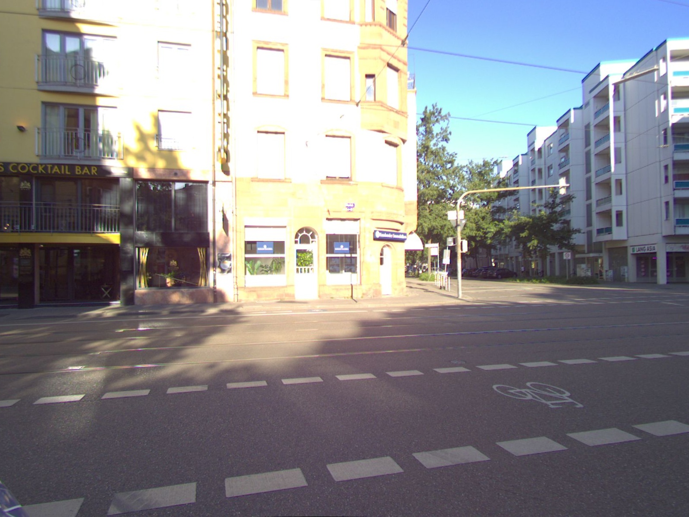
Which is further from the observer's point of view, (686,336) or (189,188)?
(189,188)

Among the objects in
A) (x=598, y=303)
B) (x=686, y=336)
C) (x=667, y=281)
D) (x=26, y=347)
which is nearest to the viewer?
(x=26, y=347)

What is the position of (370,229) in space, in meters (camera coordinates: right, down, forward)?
(1.13, -1.26, 19.36)

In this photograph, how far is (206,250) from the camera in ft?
56.9

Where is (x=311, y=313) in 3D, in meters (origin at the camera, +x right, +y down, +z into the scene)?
(-1.13, 1.78, 14.22)

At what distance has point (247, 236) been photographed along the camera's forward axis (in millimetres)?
18070

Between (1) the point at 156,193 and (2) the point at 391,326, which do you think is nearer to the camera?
(2) the point at 391,326

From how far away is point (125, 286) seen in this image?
16.1 metres

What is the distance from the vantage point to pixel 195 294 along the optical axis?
17.1m

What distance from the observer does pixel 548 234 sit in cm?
4277

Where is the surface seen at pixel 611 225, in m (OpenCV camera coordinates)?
(25.53, -3.03, 42.98)

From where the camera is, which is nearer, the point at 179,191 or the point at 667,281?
the point at 179,191

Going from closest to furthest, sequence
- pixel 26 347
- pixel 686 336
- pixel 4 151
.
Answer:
pixel 26 347, pixel 686 336, pixel 4 151

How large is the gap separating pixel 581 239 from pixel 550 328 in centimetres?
4327

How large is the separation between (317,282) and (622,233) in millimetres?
33247

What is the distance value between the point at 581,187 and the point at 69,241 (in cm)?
4907

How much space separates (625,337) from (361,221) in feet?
39.2

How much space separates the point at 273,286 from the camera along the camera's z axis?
60.1 feet

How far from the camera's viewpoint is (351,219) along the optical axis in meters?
19.2

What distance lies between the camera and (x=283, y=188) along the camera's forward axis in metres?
18.2

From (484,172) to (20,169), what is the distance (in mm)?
62847

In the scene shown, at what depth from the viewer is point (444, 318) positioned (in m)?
12.8

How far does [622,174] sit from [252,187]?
36256 millimetres
